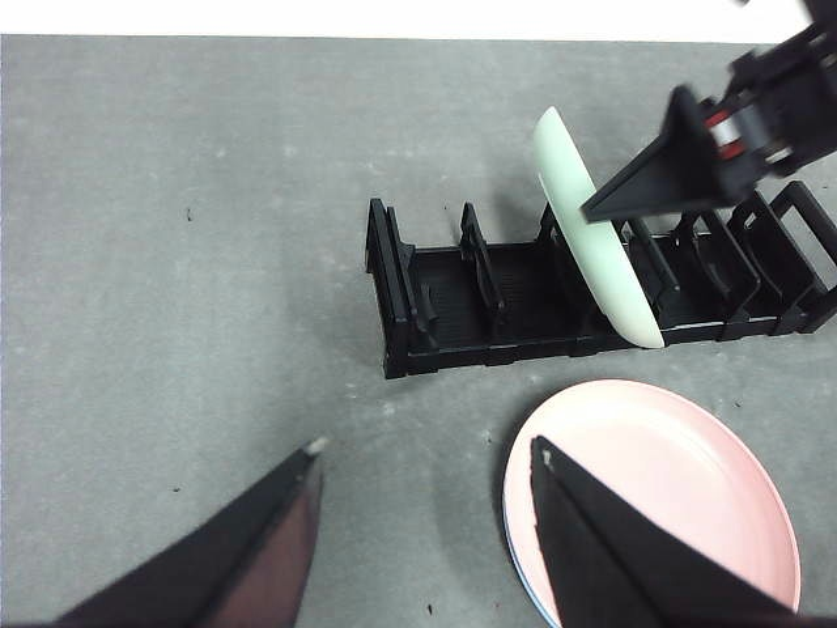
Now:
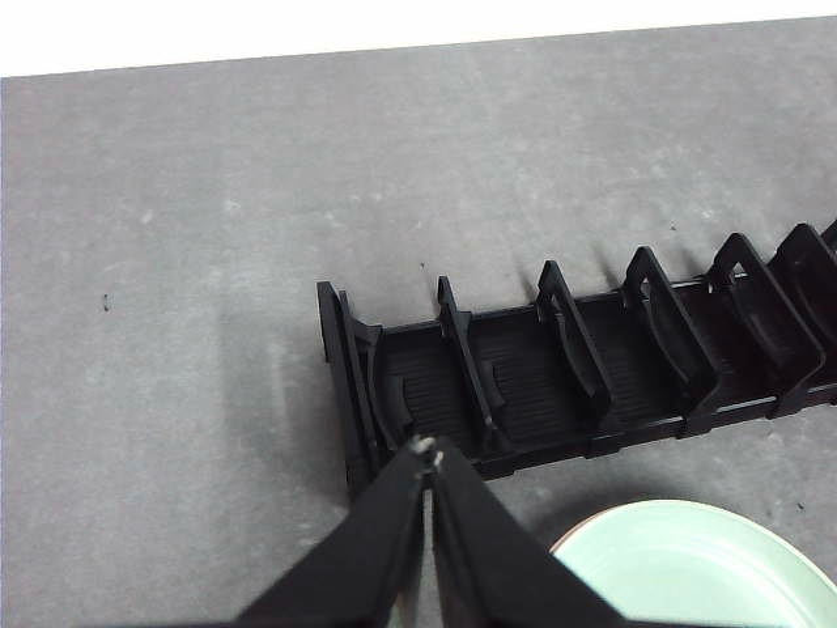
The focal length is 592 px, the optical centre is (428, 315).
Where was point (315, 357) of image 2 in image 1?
[358, 269]
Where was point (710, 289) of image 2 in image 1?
[677, 242]
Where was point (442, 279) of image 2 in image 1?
[468, 206]
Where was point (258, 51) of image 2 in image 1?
[311, 31]
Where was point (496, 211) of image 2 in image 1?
[507, 173]
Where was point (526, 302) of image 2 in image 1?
[529, 241]
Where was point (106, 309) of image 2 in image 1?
[189, 219]
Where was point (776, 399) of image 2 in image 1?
[723, 324]
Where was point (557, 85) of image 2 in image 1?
[562, 80]
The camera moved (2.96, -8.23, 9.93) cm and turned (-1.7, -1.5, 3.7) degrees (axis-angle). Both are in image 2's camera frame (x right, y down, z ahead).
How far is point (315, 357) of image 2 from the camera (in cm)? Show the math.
Match in image 1: (358, 269)
Lens distortion: small
Corrected for the turn = (358, 269) rotated by (1.7, 1.5, -3.7) degrees = (370, 256)
Shift in y = 256 - 357 = -101 px
Pixels from centre = 256 - 315 = -59 px
Depth = (focal length · move down - pixels from centre · move ahead) / shift = (592 · (-8.23) - (-59) · 9.93) / (-101) = (-4872.16 - (-585.87)) / (-101) = -4286.29 / (-101) = 42.4 cm
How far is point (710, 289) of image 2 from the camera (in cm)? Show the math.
Match in image 1: (677, 242)
Lens distortion: small
Corrected for the turn = (677, 242) rotated by (1.7, 1.5, -3.7) degrees = (691, 206)
Shift in y = 206 - 289 = -83 px
Pixels from centre = 206 - 315 = -109 px
Depth = (focal length · move down - pixels from centre · move ahead) / shift = (592 · (-8.23) - (-109) · 9.93) / (-83) = (-4872.16 - (-1082.37)) / (-83) = -3789.79 / (-83) = 45.7 cm
